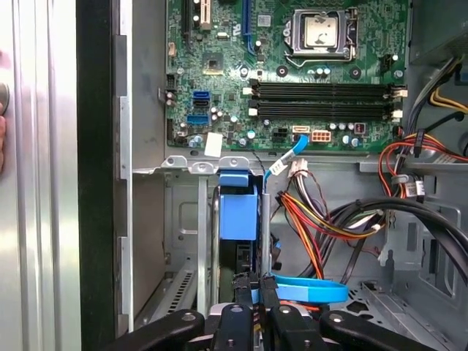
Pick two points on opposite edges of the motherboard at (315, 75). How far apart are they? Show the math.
Physical size ≈ 24.6 cm
Opposite edges: (167, 74), (404, 76)
Apparent size = √((404 − 167)² + (76 − 74)²) = 237 px
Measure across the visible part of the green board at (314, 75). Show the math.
Physical size ≈ 23.2 cm
Opposite edges: (174, 75), (395, 75)
Apparent size = 395 − 174 = 221 px
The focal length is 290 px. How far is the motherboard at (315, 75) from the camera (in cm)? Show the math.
Depth = focal length × physical size ÷ apparent size = 290 × 24.6 ÷ 237 = 30.1 cm
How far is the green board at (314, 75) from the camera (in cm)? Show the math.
Depth = focal length × physical size ÷ apparent size = 290 × 23.2 ÷ 221 = 30.4 cm
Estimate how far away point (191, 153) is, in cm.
31.3
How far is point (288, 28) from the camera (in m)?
0.30
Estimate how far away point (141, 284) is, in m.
0.24
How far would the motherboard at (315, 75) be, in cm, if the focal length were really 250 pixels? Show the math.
Depth = focal length × physical size ÷ apparent size = 250 × 24.6 ÷ 237 = 25.9 cm
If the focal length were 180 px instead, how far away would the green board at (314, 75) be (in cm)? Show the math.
Depth = focal length × physical size ÷ apparent size = 180 × 23.2 ÷ 221 = 18.9 cm
